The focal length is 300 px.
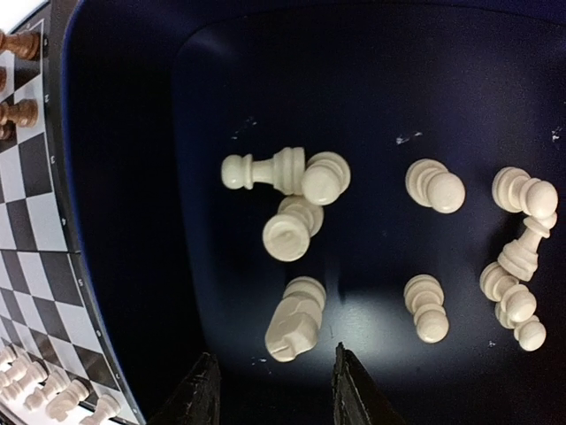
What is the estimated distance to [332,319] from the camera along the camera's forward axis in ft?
0.393

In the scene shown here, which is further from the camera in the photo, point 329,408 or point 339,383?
point 329,408

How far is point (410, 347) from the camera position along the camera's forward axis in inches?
4.50

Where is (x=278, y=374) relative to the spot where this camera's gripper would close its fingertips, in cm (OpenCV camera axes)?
(0.1, 2.6, 4.0)

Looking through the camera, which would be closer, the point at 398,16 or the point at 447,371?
the point at 398,16

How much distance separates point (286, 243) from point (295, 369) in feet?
0.262

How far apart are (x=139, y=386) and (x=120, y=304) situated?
31 mm

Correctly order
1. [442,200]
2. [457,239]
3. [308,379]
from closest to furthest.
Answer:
[442,200]
[457,239]
[308,379]

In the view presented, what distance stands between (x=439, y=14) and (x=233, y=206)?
0.354 feet

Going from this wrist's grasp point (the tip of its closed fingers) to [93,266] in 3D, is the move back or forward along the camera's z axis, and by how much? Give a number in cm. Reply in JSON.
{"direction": "back", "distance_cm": 2.1}

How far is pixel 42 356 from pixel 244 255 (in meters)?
0.210

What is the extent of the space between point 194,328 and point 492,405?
158 mm

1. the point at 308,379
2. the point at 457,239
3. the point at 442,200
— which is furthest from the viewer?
the point at 308,379

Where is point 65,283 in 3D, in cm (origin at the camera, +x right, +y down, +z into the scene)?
(-11.9, 4.0, 14.0)

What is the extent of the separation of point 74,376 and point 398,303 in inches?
8.73

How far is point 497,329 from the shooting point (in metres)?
0.102

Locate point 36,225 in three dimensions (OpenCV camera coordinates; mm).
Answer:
(-137, 7, 136)

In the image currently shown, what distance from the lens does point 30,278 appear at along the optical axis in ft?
0.495

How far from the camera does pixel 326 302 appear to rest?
0.389 ft

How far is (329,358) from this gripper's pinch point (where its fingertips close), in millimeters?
42

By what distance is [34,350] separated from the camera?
0.585 ft

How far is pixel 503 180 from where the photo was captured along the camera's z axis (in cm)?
8.6

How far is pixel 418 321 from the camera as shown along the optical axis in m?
0.088

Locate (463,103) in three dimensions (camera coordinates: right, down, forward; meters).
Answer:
(0.066, -0.038, 0.088)

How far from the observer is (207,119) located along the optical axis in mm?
112

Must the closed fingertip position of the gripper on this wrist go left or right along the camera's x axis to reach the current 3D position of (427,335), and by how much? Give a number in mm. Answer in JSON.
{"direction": "right", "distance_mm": 49}

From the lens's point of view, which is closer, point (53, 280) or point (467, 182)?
point (467, 182)
